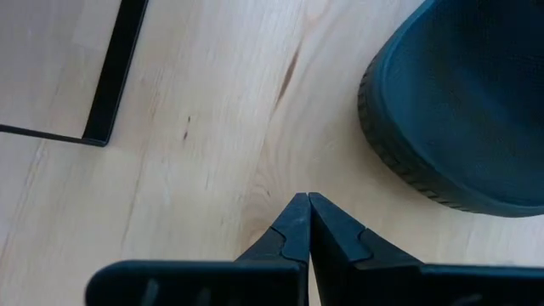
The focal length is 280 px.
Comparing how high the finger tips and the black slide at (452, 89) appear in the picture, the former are lower.
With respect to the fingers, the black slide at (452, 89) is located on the right.
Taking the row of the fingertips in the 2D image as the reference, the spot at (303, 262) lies below it.
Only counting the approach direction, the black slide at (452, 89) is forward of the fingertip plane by 24 mm.
